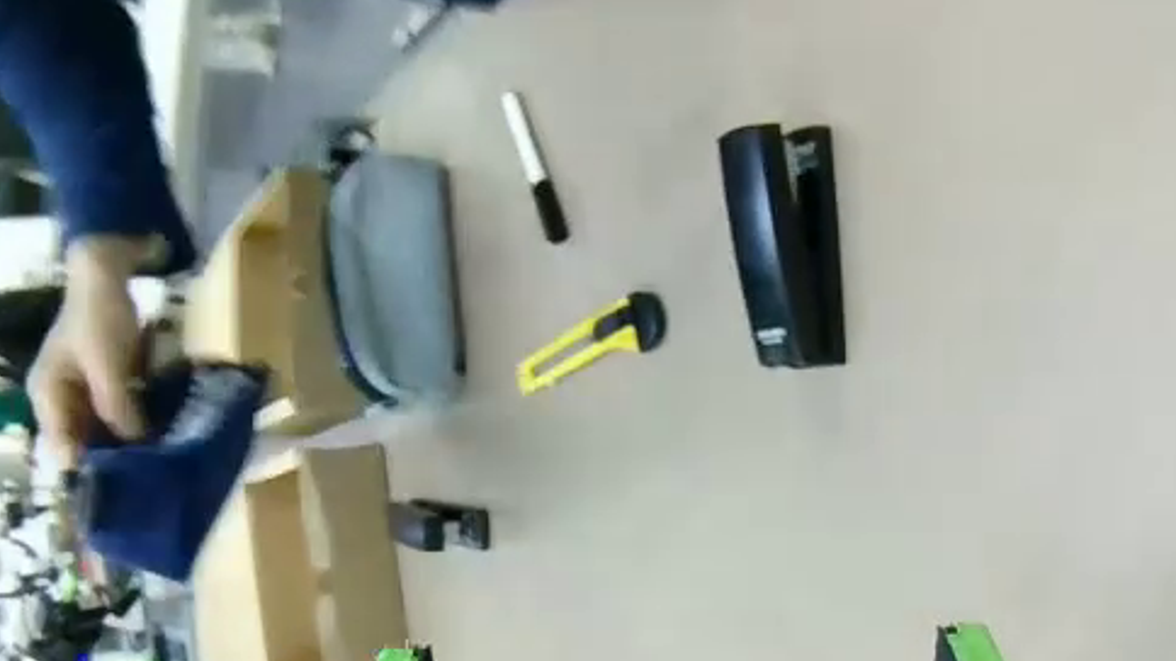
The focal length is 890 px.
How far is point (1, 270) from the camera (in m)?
4.756
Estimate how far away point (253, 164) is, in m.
4.055
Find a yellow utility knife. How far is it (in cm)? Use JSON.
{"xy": [628, 324], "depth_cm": 53.0}
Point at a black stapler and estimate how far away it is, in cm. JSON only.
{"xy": [781, 178], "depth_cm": 39.4}
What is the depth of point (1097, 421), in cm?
32.5
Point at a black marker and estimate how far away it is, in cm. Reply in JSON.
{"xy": [547, 202], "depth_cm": 58.7}
